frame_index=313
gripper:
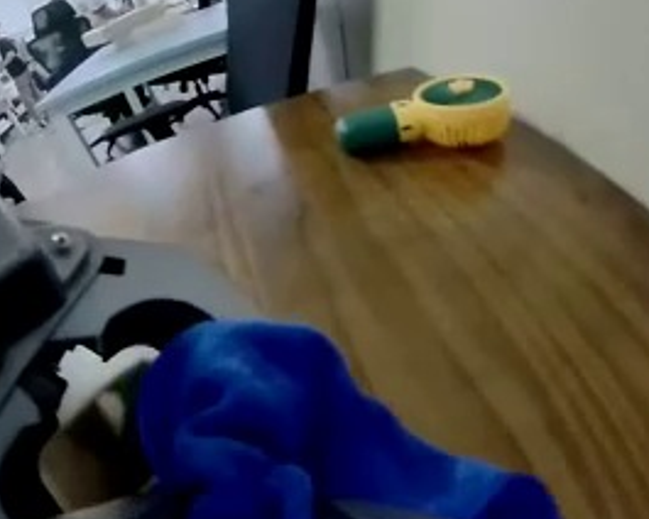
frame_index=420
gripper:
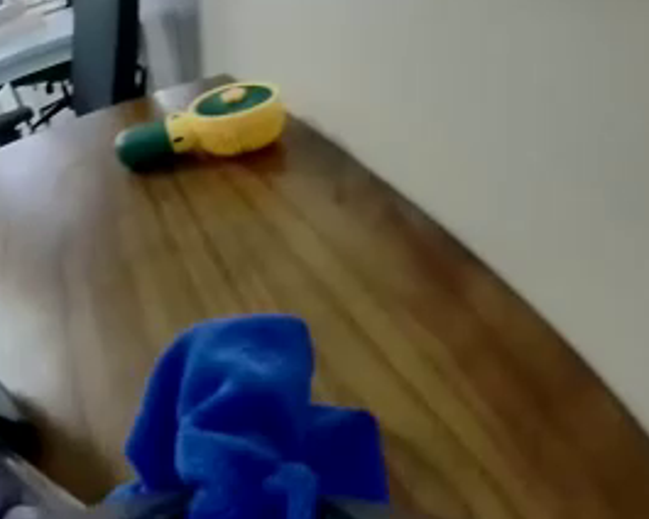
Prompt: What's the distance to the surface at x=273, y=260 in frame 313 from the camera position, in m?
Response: 0.235 m or so.

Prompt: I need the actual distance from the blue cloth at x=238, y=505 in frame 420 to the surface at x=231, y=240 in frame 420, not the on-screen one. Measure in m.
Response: Best guess: 0.172 m.

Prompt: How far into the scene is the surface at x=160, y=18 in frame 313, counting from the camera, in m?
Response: Its depth is about 1.340 m.

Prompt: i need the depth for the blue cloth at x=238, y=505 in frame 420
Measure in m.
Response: 0.078 m or so.

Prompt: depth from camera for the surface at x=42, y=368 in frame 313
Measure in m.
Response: The surface at x=42, y=368 in frame 313 sits about 0.095 m away.

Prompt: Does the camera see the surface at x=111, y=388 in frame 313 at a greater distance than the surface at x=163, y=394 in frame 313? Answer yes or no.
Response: Yes.

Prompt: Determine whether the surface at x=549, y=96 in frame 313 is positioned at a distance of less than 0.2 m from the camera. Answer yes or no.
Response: No.

